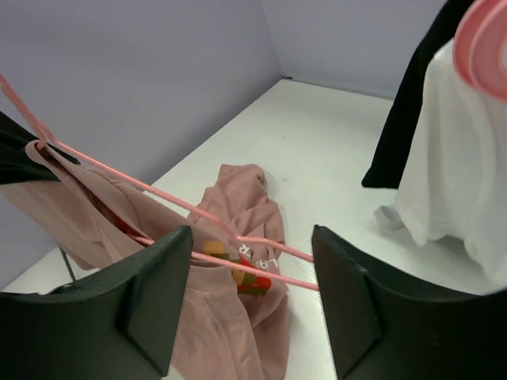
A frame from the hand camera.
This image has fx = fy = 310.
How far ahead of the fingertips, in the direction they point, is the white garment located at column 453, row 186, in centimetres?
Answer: 10.3cm
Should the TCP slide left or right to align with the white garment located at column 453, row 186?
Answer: Right
